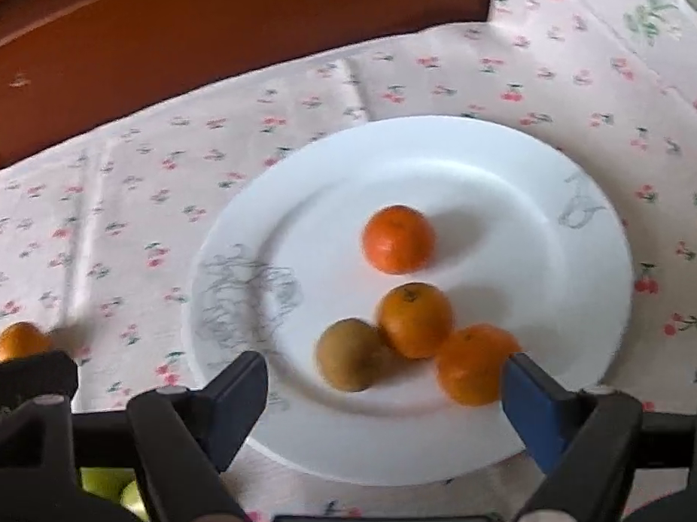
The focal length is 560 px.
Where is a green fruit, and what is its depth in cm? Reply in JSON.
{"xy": [102, 481], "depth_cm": 19.2}
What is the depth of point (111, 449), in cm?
8.1
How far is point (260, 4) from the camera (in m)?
0.363
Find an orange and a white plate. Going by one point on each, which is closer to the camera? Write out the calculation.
Orange: pixel (470, 359), depth ≈ 19.6 cm
White plate: pixel (533, 257), depth ≈ 25.1 cm
Compare the depths: 19.6 < 25.1
Answer: orange
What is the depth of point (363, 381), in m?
0.212
